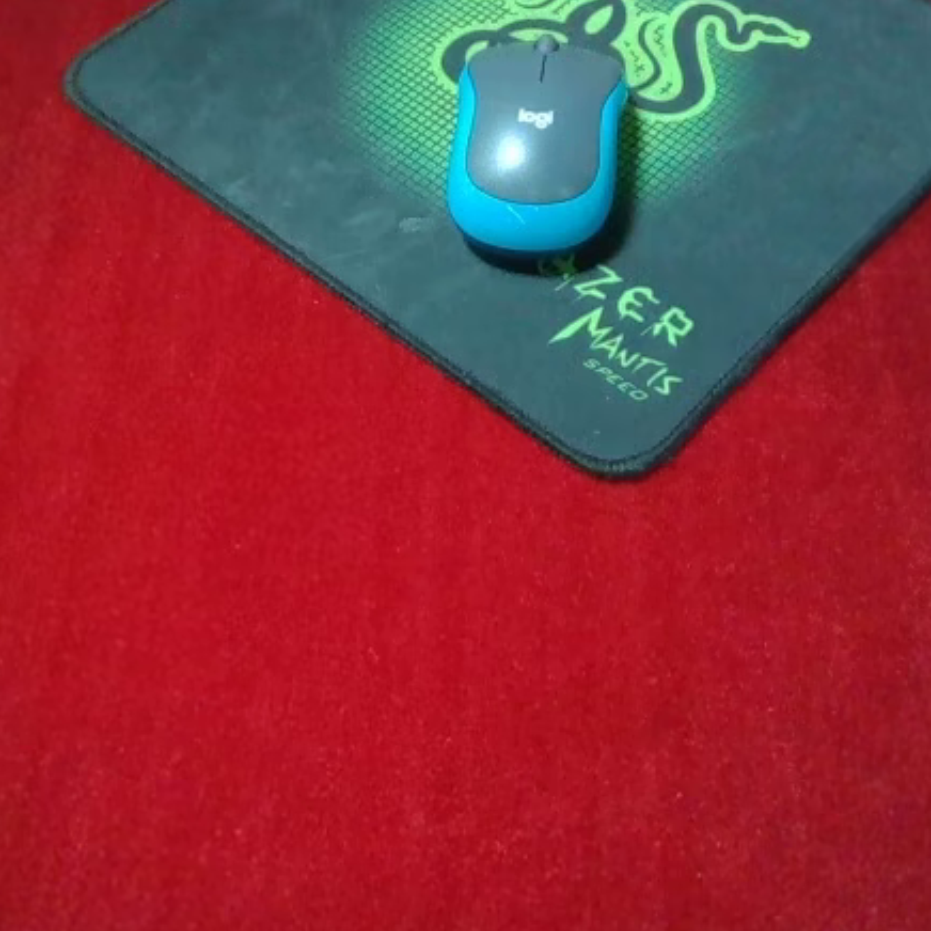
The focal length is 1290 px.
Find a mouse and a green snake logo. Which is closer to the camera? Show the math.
Mouse: at (539, 105), depth ≈ 42.2 cm
Green snake logo: at (663, 48), depth ≈ 48.5 cm
Compare the depths: 42.2 < 48.5
Closer: mouse
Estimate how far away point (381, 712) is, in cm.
36.2
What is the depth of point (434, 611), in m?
0.38
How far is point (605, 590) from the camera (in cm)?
37.8
